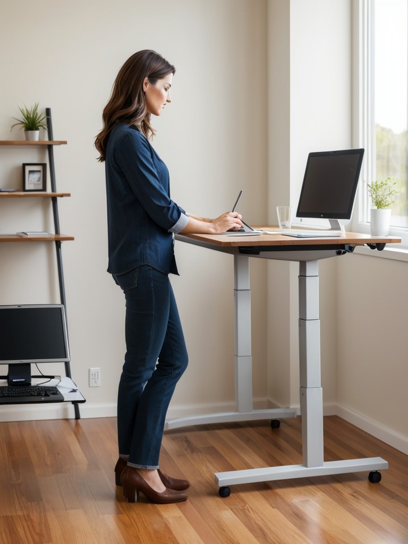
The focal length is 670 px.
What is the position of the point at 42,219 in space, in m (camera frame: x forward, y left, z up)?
(3.39, 0.82, 0.27)

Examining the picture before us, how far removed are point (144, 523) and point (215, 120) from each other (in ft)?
7.00

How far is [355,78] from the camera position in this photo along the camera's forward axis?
3400 mm

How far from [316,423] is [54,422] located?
4.94 ft

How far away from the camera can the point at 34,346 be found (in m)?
3.03

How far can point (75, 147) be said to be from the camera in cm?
339

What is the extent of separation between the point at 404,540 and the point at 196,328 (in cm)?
173

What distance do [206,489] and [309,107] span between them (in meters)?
1.94

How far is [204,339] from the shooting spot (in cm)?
365

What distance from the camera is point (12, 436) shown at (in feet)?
10.5

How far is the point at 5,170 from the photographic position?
3.32 meters

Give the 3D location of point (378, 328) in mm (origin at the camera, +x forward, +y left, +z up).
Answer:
(3121, -817, -262)

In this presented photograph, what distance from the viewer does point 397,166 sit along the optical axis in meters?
3.13

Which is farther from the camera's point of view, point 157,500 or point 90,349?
point 90,349

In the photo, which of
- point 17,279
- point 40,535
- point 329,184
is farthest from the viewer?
point 17,279

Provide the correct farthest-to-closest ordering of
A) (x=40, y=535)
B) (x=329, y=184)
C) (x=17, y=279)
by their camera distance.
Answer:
(x=17, y=279) > (x=329, y=184) > (x=40, y=535)

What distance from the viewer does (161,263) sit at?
2.30m

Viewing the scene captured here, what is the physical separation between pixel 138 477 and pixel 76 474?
1.50 ft

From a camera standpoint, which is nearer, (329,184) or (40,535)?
(40,535)

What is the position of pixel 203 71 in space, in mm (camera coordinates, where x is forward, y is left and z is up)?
(3529, 4, 1061)

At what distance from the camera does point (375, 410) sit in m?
3.16

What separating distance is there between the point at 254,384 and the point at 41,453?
4.22 ft

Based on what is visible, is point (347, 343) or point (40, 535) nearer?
point (40, 535)
